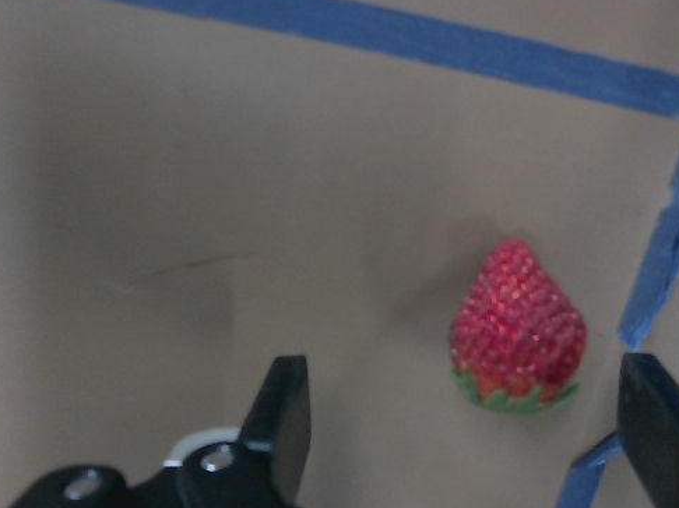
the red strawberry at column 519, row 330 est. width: 0.031 m.
